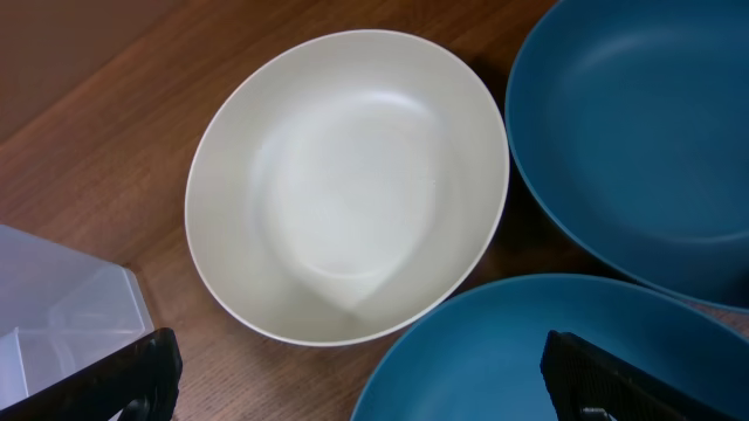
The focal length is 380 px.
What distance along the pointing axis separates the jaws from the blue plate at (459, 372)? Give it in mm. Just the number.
79
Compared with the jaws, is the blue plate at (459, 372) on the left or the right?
right
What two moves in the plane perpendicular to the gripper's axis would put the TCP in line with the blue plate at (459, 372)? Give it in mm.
right 48 / down 95
